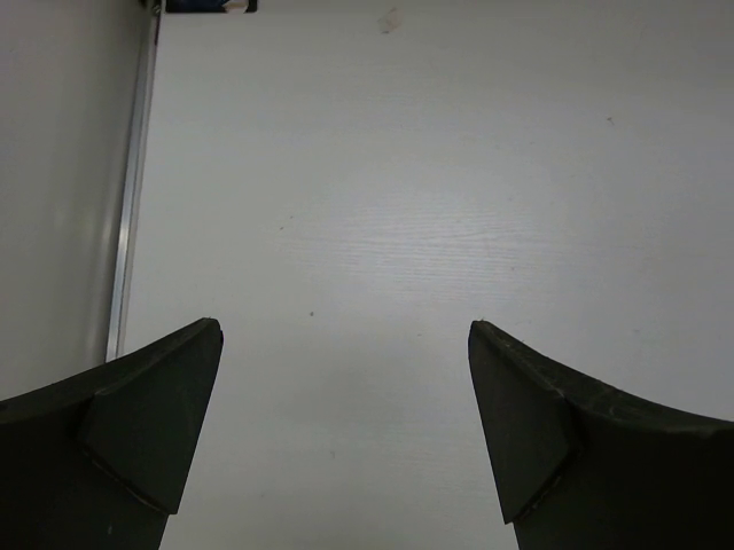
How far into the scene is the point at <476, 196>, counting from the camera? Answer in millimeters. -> Roughly 467 millimeters.
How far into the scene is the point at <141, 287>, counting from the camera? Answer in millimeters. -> Roughly 472 millimeters.
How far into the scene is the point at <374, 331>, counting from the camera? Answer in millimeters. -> Roughly 451 millimeters.
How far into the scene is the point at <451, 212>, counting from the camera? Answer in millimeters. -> Roughly 465 millimeters.
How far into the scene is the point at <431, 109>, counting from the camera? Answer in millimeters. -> Roughly 484 millimeters.
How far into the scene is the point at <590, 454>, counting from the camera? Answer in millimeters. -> Roughly 70 millimeters.
